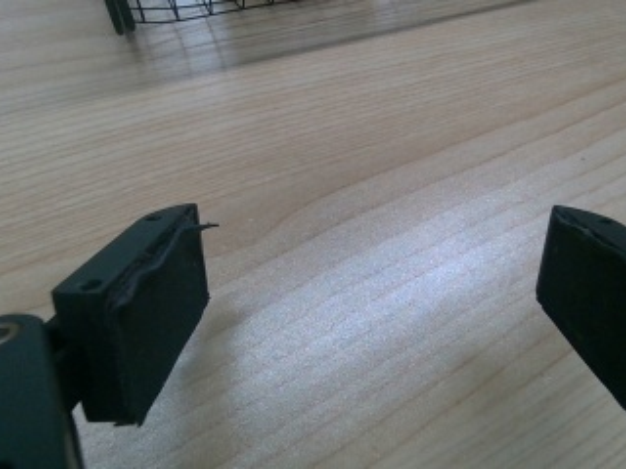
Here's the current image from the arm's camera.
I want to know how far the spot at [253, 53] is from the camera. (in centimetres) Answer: 17.2
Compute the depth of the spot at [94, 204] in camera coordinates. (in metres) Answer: 0.134
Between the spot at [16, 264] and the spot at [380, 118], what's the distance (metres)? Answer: 0.123
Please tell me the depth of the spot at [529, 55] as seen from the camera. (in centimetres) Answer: 17.8
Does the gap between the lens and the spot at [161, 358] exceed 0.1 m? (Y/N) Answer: N
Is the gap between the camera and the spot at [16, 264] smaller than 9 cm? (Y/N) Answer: N
